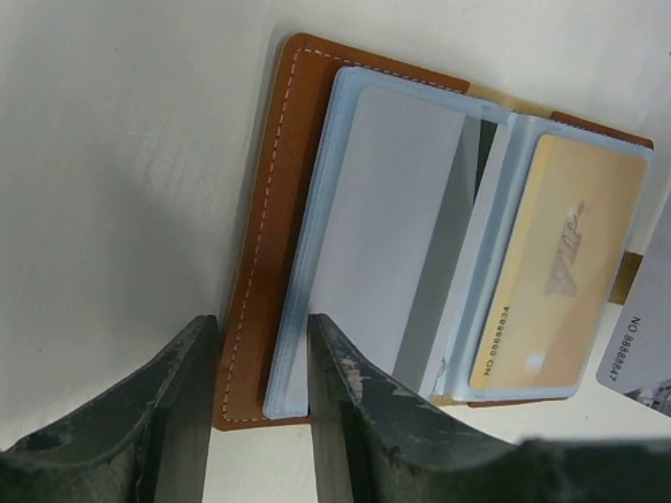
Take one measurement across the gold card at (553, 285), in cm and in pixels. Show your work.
Real span ≈ 8.1 cm
Endpoints: (524, 388), (595, 145)
Apparent span = √((595 − 524)² + (388 − 145)²) = 253 px
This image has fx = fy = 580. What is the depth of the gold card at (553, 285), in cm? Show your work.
Depth = focal length × real span / apparent span = 580 × 8.1 / 253 = 18.6 cm
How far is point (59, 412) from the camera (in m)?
0.13
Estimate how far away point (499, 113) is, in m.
0.16
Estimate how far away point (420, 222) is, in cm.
15.6
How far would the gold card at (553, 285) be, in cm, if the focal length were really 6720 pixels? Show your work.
Depth = focal length × real span / apparent span = 6720 × 8.1 / 253 = 215.1 cm
